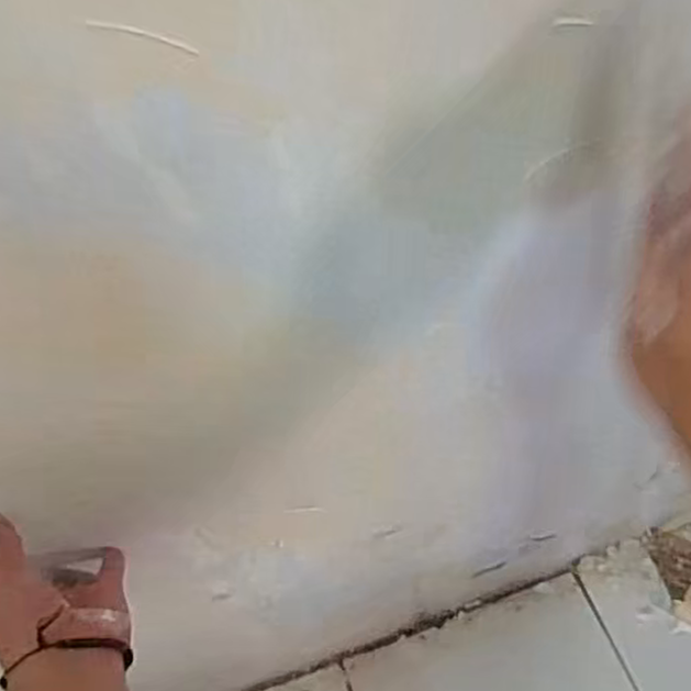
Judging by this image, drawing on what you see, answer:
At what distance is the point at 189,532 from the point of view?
23.82 inches

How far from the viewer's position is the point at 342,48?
38.6cm

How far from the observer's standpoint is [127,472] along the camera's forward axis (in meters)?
0.55

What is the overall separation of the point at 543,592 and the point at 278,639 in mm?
299

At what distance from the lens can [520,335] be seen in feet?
1.83

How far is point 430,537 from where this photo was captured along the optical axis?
0.72 metres

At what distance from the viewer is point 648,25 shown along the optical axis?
1.384 feet

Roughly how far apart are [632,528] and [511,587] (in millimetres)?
155

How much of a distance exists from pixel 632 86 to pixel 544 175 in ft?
0.20

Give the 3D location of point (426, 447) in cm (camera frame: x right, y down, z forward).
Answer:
(6.3, 8.2, 62.6)

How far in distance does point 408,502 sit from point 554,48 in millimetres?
369

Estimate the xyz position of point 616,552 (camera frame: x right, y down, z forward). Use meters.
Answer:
(0.307, 0.234, 0.876)

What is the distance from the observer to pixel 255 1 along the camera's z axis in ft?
1.20

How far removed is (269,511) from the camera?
0.62 meters

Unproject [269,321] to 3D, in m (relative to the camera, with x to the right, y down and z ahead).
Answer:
(-0.040, -0.008, 0.481)

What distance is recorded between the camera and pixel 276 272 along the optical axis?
45.6 cm
